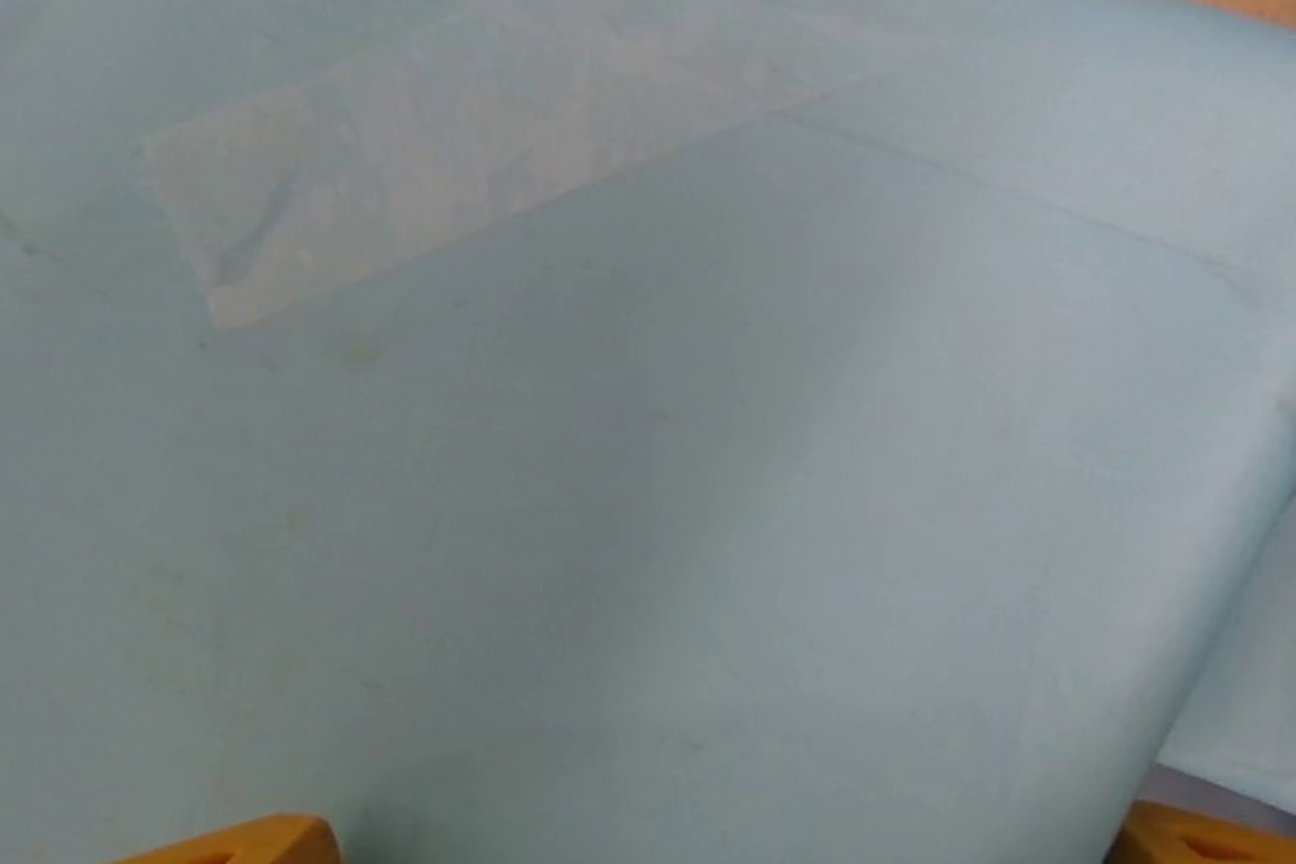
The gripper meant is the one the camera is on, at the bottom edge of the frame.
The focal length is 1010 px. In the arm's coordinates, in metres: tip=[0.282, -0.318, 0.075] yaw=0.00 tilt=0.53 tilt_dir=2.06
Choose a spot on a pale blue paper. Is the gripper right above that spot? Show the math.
Pale blue paper: pixel (649, 595)
Going straight down, the gripper lands at: (697, 850)
Error right in the picture ≈ -0.003 m
Error up in the picture ≈ 0.025 m
Picture right, in the arm's axes = (cos(yaw), sin(yaw)) = (cos(0.00), sin(0.00)) = (1.000, 0.000)
Picture up, in the arm's axes = (-sin(yaw), cos(yaw)) = (0.000, 1.000)
Move = error right × picture right + error up × picture up = -0.003 × (1.000, 0.000) + 0.025 × (0.000, 1.000) = (-0.003, 0.025) m
Goal = tip + move = (0.282, -0.318) + (-0.003, 0.025) = (0.279, -0.293) m
Distance to move = √((-0.003)² + 0.025²) = 0.025 m
Lined up (within 0.02 m)? 0.025 ≥ 0.02, so no
